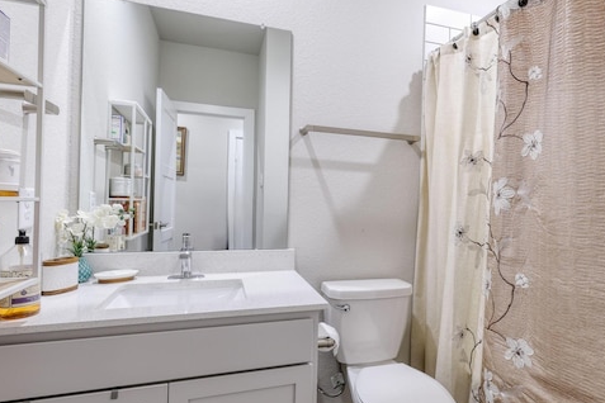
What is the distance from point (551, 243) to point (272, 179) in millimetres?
1127

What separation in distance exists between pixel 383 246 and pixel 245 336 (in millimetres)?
956

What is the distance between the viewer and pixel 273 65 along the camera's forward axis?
65.6 inches

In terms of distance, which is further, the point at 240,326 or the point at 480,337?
the point at 480,337

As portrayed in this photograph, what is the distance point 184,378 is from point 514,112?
4.46 feet

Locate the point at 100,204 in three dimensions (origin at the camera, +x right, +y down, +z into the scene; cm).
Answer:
(-80, 1, 149)

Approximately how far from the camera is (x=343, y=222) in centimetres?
176

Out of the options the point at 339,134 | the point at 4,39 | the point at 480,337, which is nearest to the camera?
the point at 4,39

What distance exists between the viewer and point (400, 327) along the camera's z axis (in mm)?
1621

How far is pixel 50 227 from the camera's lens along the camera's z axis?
1321mm

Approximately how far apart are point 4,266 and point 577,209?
1.65m

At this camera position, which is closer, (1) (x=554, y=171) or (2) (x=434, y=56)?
(1) (x=554, y=171)

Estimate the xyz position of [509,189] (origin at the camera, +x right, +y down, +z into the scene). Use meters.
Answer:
(0.73, -0.04, 1.20)

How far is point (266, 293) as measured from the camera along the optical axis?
4.17ft

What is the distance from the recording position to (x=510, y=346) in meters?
1.18

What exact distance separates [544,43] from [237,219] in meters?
1.35

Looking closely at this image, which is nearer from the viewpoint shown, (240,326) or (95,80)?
(240,326)

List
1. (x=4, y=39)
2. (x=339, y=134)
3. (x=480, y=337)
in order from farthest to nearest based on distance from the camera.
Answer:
(x=339, y=134) > (x=480, y=337) > (x=4, y=39)

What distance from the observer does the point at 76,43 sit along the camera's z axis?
1480mm

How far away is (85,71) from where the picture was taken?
4.84 ft

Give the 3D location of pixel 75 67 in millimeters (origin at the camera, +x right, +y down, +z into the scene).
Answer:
(-884, -525, 1475)

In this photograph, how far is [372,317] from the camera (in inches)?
62.3

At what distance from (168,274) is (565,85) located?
160 cm
